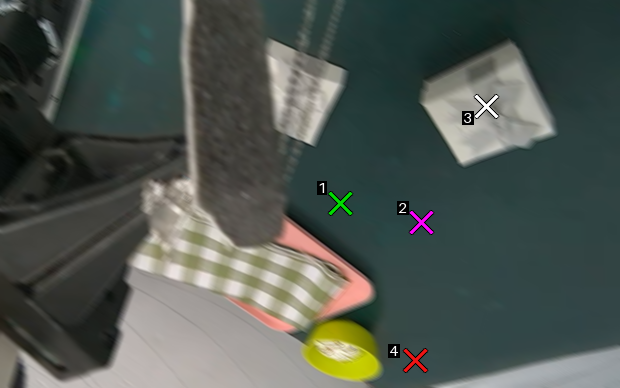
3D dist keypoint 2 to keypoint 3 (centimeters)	18.3
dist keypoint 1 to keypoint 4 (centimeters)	34.0
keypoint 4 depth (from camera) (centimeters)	77.2
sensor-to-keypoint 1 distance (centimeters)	56.1
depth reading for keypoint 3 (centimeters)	40.5
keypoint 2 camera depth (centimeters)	56.0
